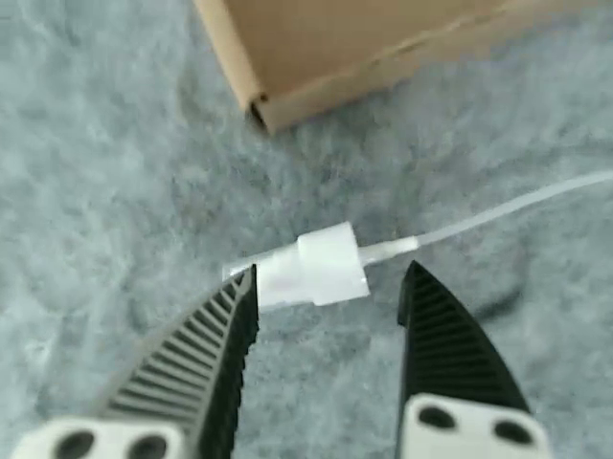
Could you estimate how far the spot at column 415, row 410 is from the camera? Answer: Estimated at 7.6 cm.
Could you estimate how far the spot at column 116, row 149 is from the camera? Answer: Estimated at 13.3 cm.
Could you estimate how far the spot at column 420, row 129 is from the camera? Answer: Estimated at 13.2 cm.
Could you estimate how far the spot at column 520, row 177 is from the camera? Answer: Estimated at 13.4 cm.
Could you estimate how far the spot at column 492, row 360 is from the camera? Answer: Estimated at 9.2 cm.
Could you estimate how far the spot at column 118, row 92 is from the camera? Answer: Estimated at 13.2 cm.
